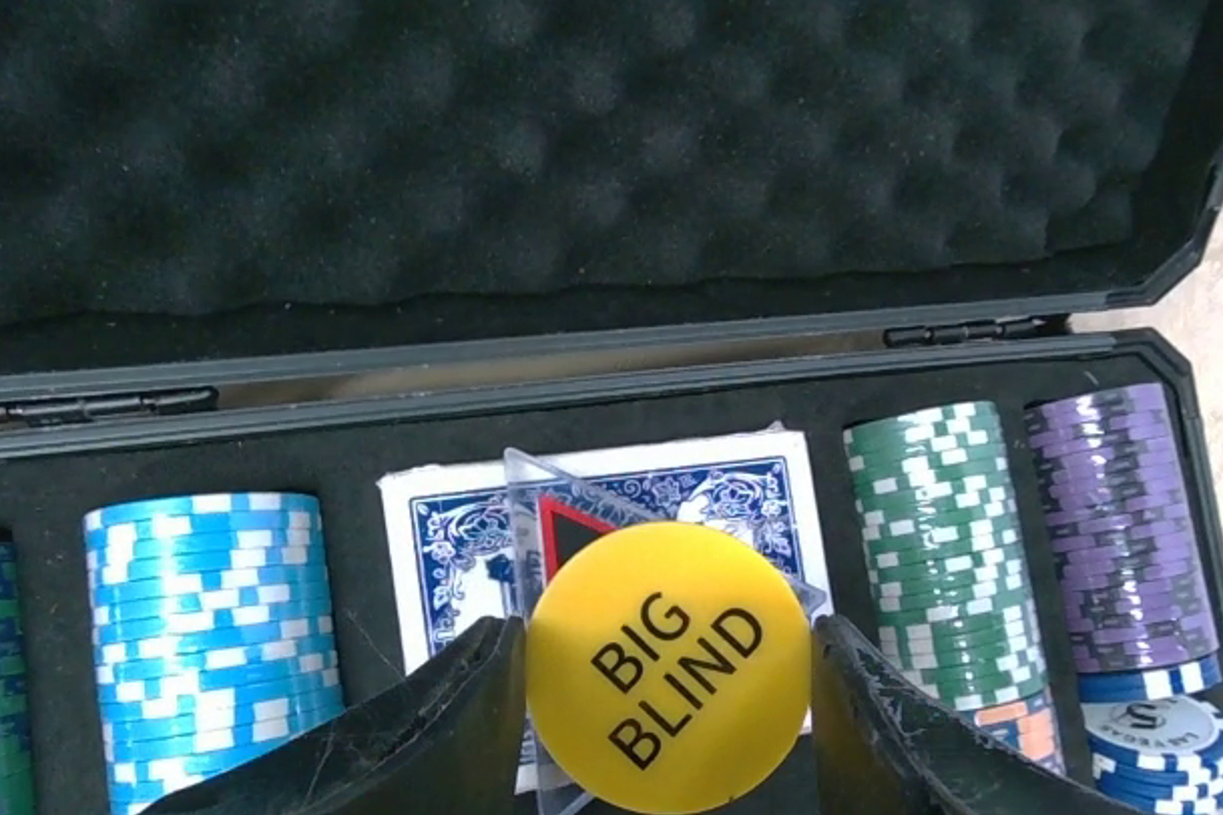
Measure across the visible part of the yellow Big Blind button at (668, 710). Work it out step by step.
True size ≈ 4.8 cm
Edge pixels: (668, 522), (668, 813)
Size in the image = 813 - 522 = 291 px
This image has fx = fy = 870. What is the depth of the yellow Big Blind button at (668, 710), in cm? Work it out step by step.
Distance from the camera = focal length * true size / size in the image = 870 * 4.8 / 291 = 14.4 cm
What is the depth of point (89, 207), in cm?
15.6
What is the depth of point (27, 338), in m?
0.16
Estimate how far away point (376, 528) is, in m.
0.17
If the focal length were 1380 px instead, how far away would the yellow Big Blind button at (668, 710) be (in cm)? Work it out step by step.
Distance from the camera = focal length * true size / size in the image = 1380 * 4.8 / 291 = 22.8 cm
